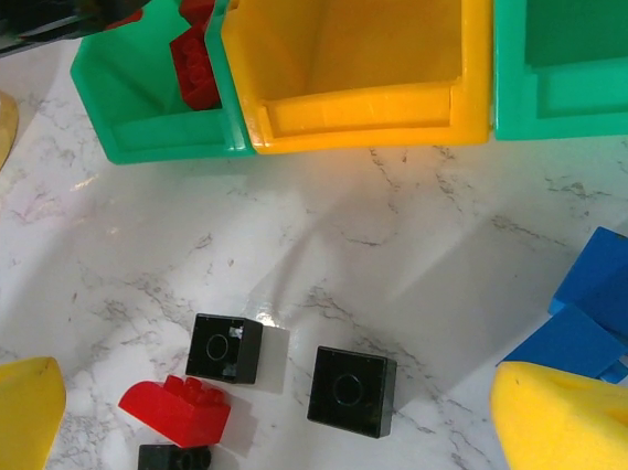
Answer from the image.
Sliding the blue brick at pixel (573,344) straight sideways out of the frame, which way is the shorter trip, right or left?
[1] left [2] right

[2]

If the blue brick at pixel (573,344) were knocked straight sideways toward the closer of the photo's left and right edges, which edge would it head for, left or right?
[1] right [2] left

[1]

